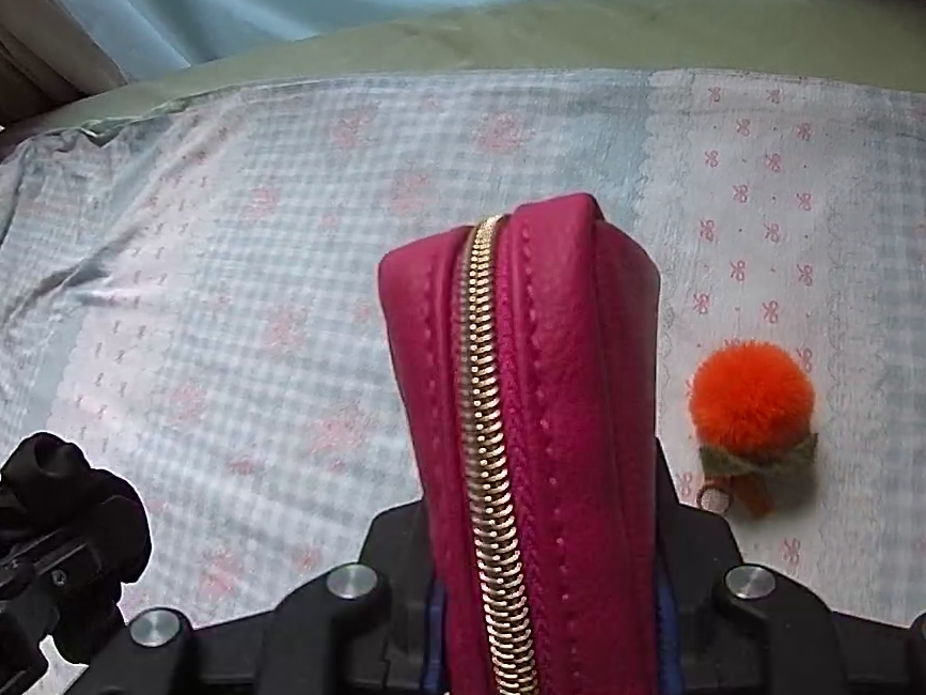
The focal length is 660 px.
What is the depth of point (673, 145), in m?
0.502
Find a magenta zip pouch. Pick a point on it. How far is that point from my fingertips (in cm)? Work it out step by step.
Where the fingertips would meet: at (549, 472), depth ≈ 12.9 cm
Magenta zip pouch: at (544, 502), depth ≈ 8.2 cm
Ahead = object depth − fingertip depth = 8.2 − 12.9 = -4.7 cm
Right of the fingertips ≈ -0.1 cm
Down from the fingertips ≈ -0.9 cm
Straight-line distance = √(ahead² + right² + down²) = √((-4.7)² + (-0.1)² + (-0.9)²) = 4.8 cm
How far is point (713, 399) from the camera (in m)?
0.355
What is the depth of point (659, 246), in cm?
46.6
